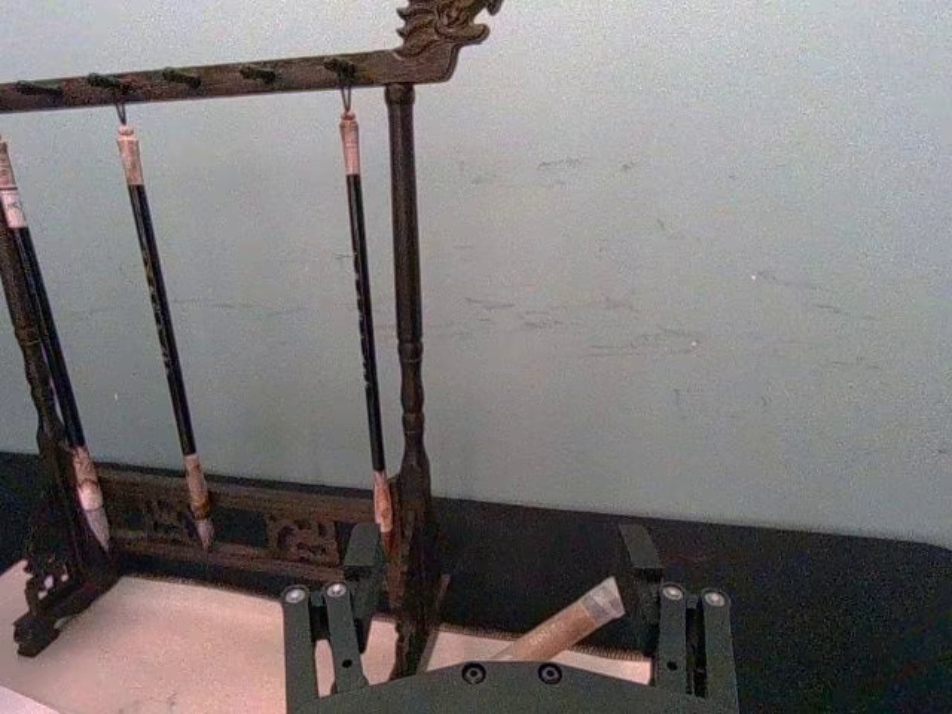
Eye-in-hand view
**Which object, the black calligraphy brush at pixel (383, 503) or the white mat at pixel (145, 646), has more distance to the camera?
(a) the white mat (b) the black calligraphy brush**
a

